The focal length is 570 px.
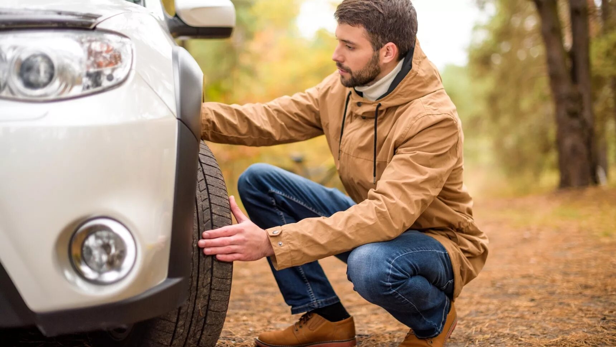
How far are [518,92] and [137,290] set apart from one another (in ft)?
40.8

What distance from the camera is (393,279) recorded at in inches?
83.6

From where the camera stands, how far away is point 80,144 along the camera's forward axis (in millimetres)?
1294

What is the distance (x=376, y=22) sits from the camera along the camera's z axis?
236cm

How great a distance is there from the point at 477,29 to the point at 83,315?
1324 centimetres

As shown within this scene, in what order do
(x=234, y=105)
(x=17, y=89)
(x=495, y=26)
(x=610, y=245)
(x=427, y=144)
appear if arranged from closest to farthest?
(x=17, y=89), (x=427, y=144), (x=234, y=105), (x=610, y=245), (x=495, y=26)

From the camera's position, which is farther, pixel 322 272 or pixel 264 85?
pixel 264 85

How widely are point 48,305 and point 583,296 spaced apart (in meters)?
2.97

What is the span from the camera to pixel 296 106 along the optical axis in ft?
9.04

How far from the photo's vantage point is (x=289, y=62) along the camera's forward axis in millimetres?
16172

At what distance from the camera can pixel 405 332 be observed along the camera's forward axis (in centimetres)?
273

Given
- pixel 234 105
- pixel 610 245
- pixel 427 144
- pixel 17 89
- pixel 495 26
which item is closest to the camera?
pixel 17 89

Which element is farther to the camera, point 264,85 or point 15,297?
point 264,85

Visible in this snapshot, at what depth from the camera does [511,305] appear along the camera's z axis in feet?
10.4

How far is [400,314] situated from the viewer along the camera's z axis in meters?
2.27

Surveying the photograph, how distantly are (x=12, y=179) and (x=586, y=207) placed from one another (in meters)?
7.67

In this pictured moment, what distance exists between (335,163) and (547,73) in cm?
877

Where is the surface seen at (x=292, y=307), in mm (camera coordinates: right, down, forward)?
(-71, 595, 2520)

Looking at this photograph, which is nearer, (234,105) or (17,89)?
(17,89)

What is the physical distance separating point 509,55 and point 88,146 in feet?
40.6

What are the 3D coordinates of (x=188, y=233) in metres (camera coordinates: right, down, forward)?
(-0.32, 0.16, 1.54)

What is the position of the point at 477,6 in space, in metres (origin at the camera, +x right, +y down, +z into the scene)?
(3.61, -3.55, 12.08)

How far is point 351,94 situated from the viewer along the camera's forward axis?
254 cm
